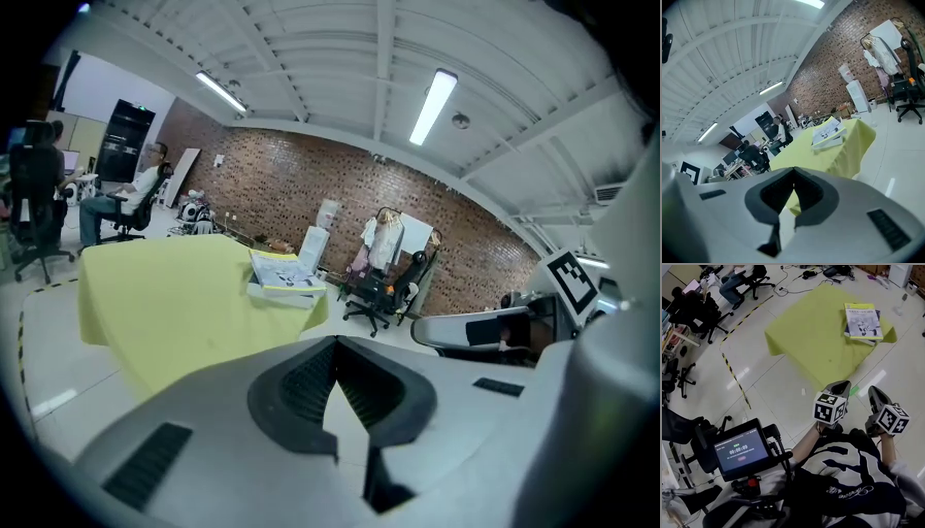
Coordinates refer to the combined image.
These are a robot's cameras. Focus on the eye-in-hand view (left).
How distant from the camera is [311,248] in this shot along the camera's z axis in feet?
8.066

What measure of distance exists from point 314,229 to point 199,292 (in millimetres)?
2211

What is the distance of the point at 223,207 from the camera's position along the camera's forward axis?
116.43 inches

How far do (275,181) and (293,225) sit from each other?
100.4 centimetres

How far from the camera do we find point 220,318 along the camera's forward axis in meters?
0.255

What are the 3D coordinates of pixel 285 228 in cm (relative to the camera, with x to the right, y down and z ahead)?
(-88.8, -62.2, 281.9)

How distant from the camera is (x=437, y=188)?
90.62 inches

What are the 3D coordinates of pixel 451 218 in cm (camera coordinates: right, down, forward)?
(210.6, -77.4, 233.3)

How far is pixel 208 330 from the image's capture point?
0.713 feet

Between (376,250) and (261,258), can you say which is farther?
(376,250)

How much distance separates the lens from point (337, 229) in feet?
8.772

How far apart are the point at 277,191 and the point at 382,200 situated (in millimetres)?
1969

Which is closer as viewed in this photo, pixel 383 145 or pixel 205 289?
pixel 205 289

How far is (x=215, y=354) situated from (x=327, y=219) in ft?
7.893

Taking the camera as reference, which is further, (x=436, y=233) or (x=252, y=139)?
(x=252, y=139)

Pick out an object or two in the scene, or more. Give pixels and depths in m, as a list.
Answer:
- brick wall [309, 196]: 2.668 m

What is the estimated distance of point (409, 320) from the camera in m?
2.539

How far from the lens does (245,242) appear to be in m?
2.898
